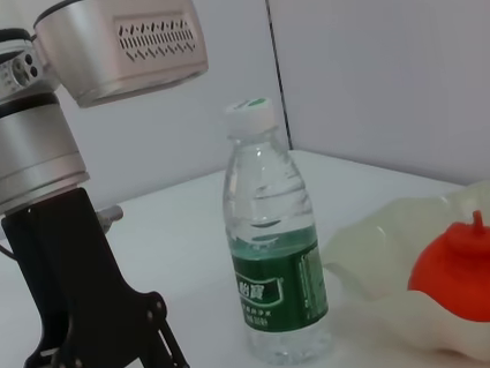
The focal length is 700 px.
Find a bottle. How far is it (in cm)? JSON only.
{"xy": [268, 210], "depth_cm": 44.1}
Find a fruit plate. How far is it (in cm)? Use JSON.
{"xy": [372, 254], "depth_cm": 53.0}
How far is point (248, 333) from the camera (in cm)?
49.0
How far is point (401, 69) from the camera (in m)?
0.80
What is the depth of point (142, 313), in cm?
37.7
